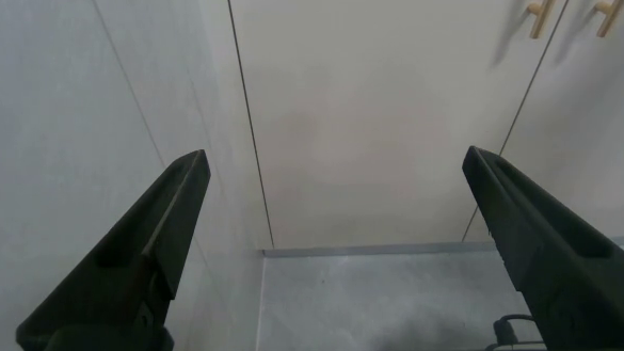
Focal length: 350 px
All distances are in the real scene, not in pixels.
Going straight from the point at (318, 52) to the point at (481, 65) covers 0.213 m.
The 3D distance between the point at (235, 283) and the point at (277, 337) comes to 0.255 m.
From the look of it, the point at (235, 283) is 0.504 m from the camera.
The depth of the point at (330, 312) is 0.726 m.
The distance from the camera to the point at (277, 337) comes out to 0.691 m.
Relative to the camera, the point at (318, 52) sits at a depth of 0.413 m.
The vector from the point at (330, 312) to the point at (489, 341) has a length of 0.320 m.
